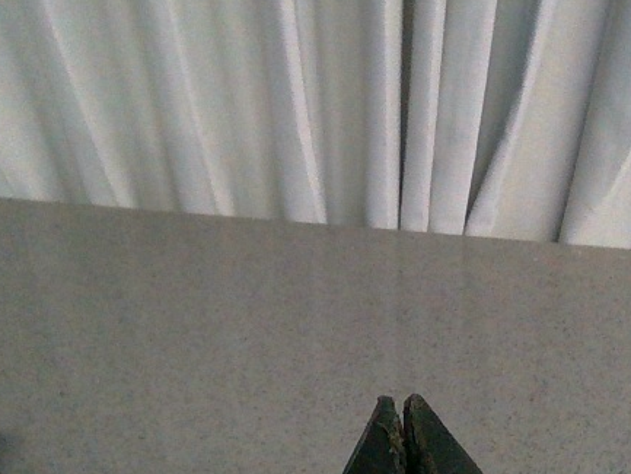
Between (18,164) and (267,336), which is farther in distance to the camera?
(18,164)

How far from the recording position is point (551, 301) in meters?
0.523

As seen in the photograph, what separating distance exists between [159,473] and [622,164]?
47.9 cm

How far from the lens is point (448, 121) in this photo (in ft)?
1.894

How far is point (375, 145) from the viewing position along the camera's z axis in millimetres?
625

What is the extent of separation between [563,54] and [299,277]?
32.5 centimetres

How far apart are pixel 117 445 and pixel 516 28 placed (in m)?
0.475

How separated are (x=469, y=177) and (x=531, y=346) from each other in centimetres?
20.1

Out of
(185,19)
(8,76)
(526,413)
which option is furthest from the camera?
(8,76)

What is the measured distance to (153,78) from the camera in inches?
26.56

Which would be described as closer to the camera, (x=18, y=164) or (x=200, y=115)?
(x=200, y=115)

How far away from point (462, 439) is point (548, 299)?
0.654 feet

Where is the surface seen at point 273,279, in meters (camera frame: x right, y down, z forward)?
(-0.042, 0.043, 0.591)

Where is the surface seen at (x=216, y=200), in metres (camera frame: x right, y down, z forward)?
(-0.121, -0.044, 0.730)

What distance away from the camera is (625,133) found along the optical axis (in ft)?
1.703

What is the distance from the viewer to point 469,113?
1.841 ft

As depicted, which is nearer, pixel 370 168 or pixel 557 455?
pixel 557 455

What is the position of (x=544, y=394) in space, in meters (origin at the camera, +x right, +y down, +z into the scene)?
(0.172, 0.118, 0.418)

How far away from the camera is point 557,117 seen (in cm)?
56.3

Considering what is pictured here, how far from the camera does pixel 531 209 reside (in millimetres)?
623

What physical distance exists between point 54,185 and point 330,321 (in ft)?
1.609

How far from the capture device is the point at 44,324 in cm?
54.3

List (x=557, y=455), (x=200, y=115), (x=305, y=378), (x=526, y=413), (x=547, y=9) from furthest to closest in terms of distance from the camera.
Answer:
(x=200, y=115) > (x=547, y=9) > (x=305, y=378) > (x=526, y=413) > (x=557, y=455)
